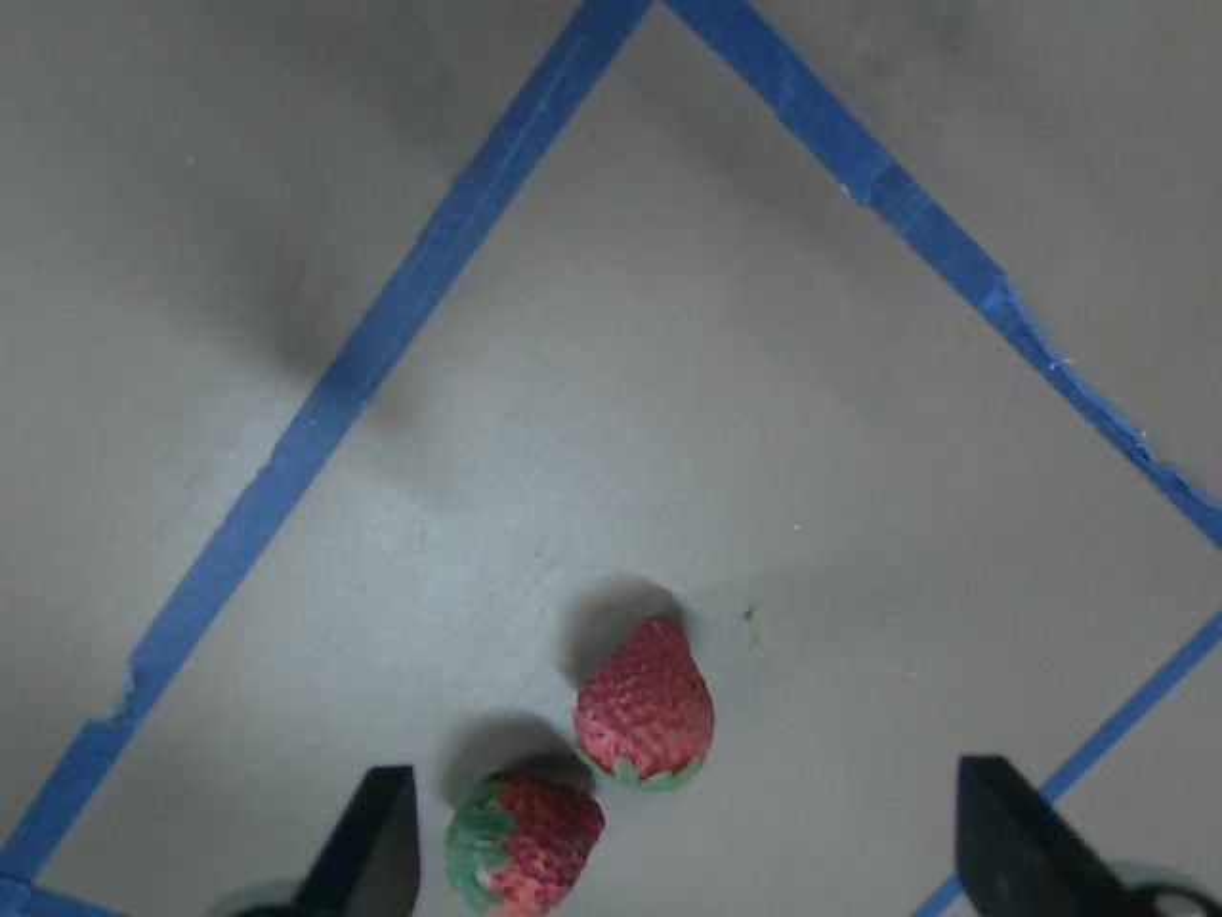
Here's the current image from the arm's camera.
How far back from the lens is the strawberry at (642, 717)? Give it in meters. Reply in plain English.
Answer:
From the viewpoint of this photo, the strawberry at (642, 717) is 0.191 m away.
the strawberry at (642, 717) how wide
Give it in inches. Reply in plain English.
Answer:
The breadth of the strawberry at (642, 717) is about 1.2 in.
